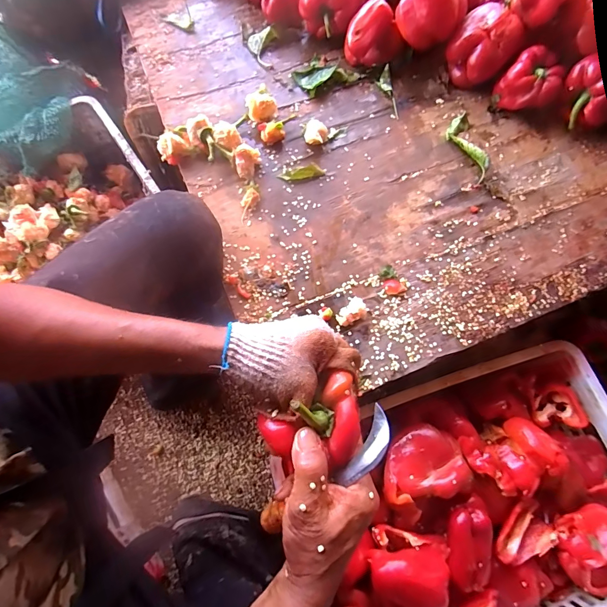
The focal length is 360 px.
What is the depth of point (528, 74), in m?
0.564
